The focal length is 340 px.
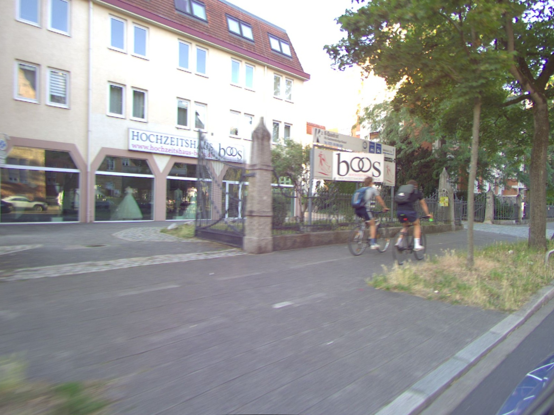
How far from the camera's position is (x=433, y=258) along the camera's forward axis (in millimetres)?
7501

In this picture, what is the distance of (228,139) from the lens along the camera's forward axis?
66.9 ft

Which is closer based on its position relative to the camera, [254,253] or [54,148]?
[254,253]

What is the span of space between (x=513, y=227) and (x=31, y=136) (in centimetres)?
2370

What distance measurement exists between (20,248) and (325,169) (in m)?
8.91

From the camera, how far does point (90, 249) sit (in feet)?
24.0

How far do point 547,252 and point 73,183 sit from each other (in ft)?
56.5

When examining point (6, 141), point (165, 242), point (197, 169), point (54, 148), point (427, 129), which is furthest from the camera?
point (427, 129)

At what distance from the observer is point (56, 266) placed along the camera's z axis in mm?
5544

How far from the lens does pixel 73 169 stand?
14.9 m

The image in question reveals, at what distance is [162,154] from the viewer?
1765 centimetres

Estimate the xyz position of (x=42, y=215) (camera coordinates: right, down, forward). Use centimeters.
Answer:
(-998, 35, 1415)

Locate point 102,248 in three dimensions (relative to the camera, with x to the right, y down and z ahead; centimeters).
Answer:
(-393, 88, 758)

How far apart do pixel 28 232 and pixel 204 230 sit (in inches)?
213

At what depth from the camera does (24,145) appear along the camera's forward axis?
13.6m

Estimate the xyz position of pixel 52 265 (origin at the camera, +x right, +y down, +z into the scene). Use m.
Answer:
(-3.75, 0.94, 5.59)

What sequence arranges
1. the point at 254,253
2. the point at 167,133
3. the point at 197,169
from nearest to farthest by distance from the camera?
the point at 254,253 → the point at 197,169 → the point at 167,133

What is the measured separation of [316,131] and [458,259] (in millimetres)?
6029

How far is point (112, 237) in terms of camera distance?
9695mm

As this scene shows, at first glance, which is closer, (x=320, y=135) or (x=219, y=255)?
(x=219, y=255)

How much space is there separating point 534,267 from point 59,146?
1673 cm

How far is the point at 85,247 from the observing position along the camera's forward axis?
7708 millimetres

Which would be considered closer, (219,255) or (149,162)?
(219,255)
